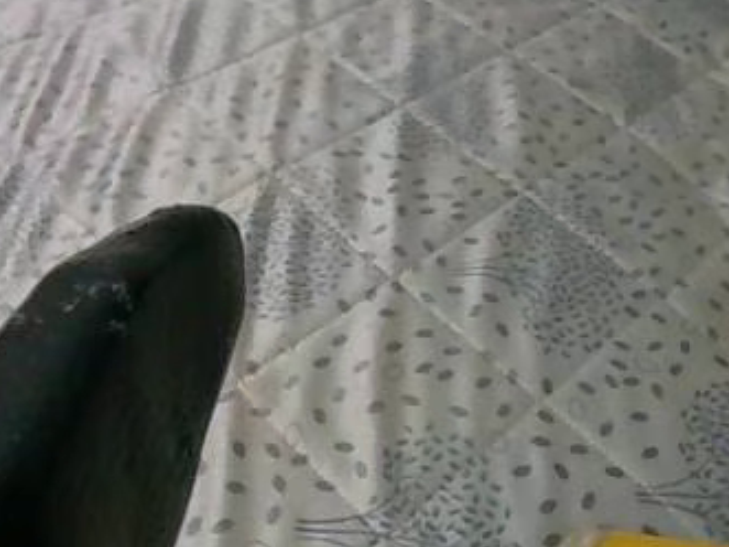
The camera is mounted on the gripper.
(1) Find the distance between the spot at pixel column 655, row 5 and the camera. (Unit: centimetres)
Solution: 62.3 cm or so.
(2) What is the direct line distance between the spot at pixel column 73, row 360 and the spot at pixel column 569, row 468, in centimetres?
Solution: They're about 36.0 cm apart.
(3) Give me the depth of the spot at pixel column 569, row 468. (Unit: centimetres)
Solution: The depth is 40.1 cm.
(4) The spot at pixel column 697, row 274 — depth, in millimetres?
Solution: That's 471 mm.
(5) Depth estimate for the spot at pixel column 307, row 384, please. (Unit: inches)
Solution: Around 16.7 in.
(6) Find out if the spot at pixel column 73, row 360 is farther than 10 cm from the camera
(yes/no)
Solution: no
